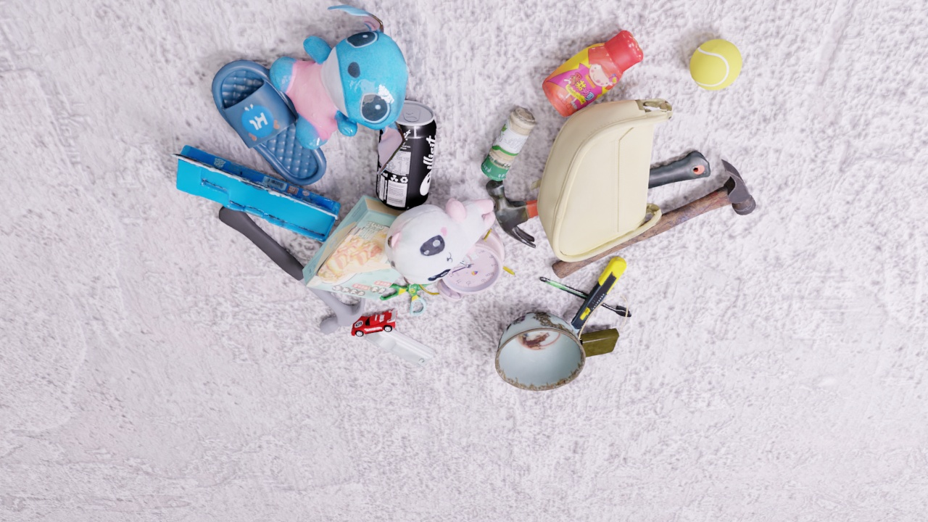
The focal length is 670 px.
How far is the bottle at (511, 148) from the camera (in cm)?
97.8
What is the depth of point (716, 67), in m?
0.851
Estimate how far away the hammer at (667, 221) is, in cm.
106.7
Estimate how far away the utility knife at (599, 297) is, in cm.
116.8
